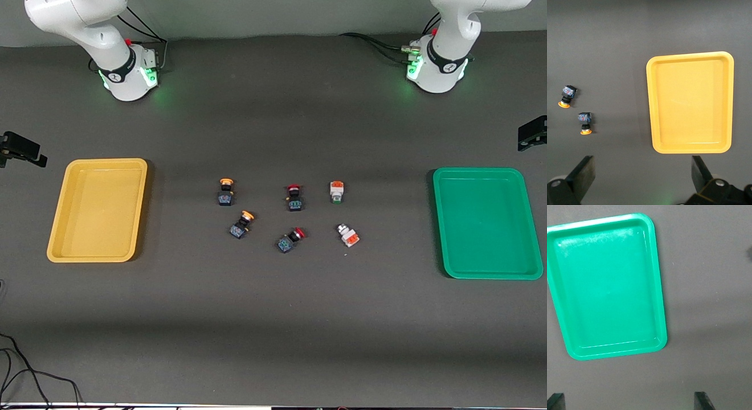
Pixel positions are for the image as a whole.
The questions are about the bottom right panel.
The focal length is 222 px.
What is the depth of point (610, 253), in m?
0.528
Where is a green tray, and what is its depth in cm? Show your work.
Position in the image: (609, 287)
Edges: (593, 219), (614, 356)
Apparent size = √((614 − 593)² + (356 − 219)²) = 139 px
Physical size ≈ 33.4 cm
Distance from the camera = focal length × physical size / apparent size = 222 × 33.4 / 139 = 53.3 cm
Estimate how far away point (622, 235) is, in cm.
51.5
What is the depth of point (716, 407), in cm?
66.9
